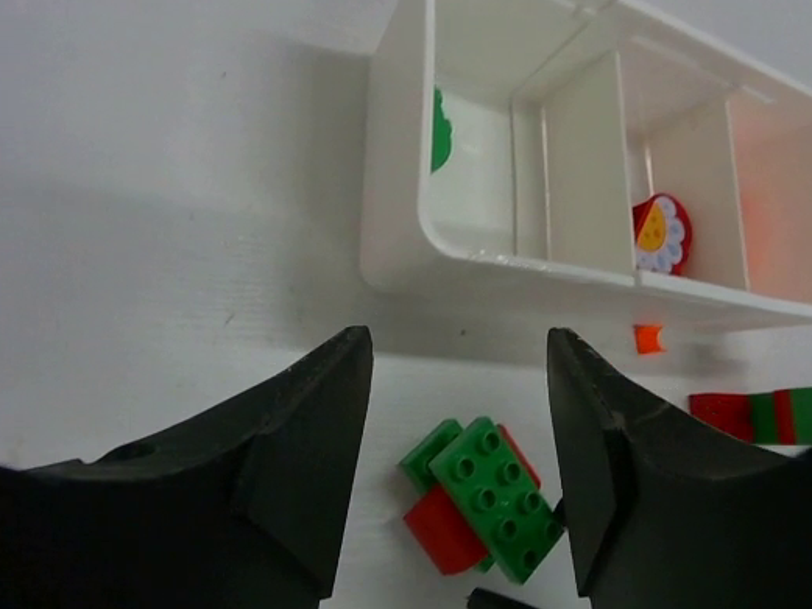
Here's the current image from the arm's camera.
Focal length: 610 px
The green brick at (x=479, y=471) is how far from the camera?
24.8 cm
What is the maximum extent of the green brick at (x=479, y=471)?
6.3 cm
